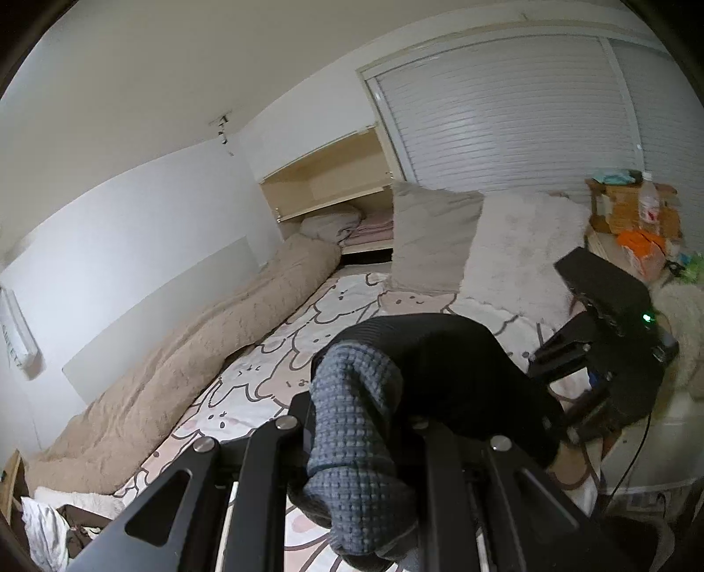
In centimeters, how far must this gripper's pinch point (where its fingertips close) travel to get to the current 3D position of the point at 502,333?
64.0

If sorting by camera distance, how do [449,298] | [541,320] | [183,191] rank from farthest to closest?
[183,191], [449,298], [541,320]

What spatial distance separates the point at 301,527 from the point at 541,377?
528mm

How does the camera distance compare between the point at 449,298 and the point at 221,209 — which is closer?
the point at 449,298

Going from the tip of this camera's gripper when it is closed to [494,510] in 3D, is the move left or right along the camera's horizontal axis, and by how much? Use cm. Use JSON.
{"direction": "right", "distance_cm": 3.5}

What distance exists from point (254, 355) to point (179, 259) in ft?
1.92

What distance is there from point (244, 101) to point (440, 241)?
102.0 centimetres

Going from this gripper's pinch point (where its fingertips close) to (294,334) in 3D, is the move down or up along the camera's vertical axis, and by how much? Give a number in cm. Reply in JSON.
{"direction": "down", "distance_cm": 9.8}

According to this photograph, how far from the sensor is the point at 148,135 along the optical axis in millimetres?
673

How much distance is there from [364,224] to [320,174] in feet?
1.57

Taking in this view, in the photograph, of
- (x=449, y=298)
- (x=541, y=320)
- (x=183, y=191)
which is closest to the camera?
(x=541, y=320)

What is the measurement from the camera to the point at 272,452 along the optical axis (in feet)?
0.21

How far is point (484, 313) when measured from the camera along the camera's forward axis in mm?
717

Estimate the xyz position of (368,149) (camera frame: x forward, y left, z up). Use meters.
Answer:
(1.284, -0.105, 0.807)

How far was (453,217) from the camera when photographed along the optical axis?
2.967 feet

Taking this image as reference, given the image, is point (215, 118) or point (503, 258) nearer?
point (503, 258)

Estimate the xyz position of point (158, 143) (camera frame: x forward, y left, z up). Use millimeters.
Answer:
(785, 810, 669)

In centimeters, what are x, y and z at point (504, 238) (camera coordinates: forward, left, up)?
(66.9, -44.6, 17.8)

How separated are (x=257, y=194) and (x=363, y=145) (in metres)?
0.64

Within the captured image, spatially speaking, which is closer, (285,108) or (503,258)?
(503,258)

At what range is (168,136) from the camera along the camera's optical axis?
0.79m

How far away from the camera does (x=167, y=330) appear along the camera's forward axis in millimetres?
1021

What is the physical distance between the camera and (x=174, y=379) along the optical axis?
80.1 cm

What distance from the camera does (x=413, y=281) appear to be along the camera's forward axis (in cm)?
100.1

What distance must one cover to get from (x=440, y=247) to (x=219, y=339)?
0.89m

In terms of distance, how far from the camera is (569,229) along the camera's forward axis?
529 mm

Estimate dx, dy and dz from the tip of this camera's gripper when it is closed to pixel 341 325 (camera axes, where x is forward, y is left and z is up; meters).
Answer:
(0.858, 0.028, -0.056)
